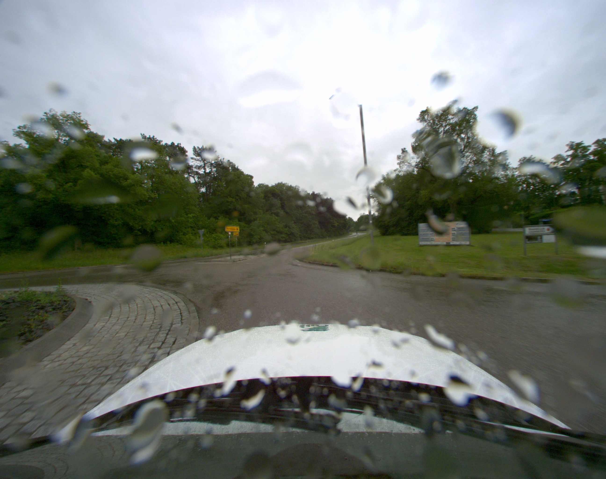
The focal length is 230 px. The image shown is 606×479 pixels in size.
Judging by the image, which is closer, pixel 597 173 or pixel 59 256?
pixel 59 256

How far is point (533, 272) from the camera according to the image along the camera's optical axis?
8.67m

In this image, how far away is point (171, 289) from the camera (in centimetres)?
783

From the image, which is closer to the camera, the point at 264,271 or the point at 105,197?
the point at 264,271

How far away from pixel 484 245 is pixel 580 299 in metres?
13.7

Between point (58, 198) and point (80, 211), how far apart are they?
166cm

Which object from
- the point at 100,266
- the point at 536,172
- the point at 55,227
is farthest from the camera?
the point at 536,172

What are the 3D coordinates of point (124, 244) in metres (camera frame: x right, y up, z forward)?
(-22.80, -0.85, 28.28)

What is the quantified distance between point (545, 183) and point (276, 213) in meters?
59.8

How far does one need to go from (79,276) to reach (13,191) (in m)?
14.9

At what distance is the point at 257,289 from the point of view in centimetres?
723

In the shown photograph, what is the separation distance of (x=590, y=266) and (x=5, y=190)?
120 feet

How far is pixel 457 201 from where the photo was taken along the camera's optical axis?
36981mm

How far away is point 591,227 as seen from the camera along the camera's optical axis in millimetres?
32239

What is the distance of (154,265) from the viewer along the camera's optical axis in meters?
17.2

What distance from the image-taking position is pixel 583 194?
1746 inches

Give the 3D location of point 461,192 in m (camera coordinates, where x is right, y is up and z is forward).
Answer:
(23.47, 6.90, 34.48)

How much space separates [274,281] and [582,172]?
66604 millimetres

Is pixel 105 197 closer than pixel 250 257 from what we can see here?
No

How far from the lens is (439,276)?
325 inches

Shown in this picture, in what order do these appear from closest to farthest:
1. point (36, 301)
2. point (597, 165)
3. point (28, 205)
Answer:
point (36, 301)
point (28, 205)
point (597, 165)

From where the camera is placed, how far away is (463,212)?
36.6 meters

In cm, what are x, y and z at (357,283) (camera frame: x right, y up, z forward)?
(166, -148, 757)
